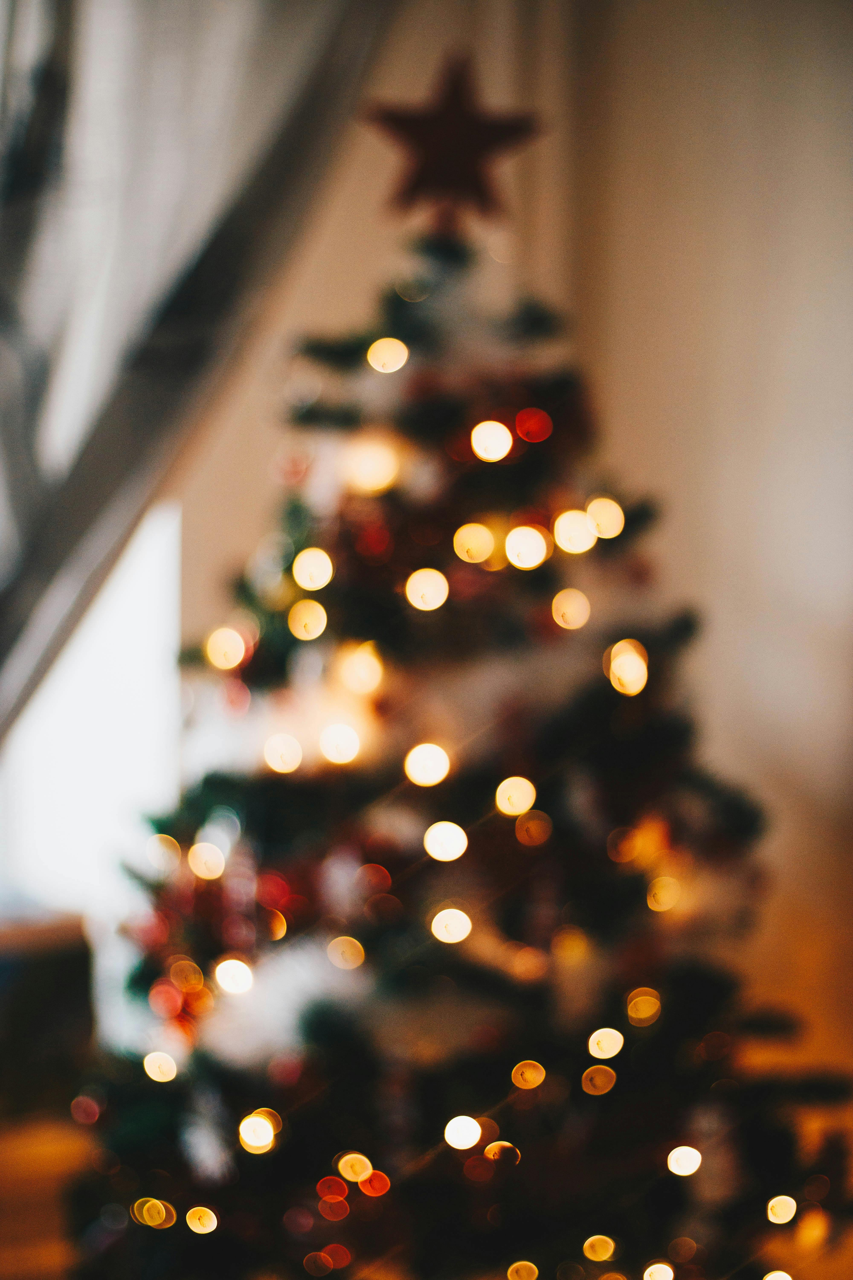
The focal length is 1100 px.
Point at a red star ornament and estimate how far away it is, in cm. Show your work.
Position in the image: (451, 143)
Edge pixels: (432, 200), (469, 60)
Span in the image = sqrt((469 - 432)^2 + (200 - 60)^2) = 145 px
True span: about 17.0 cm
Distance = focal length * true span / span in the image = 1100 * 17.0 / 145 = 129.0 cm
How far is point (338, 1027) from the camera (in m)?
1.254
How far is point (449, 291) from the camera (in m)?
1.285
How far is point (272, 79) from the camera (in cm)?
121.8
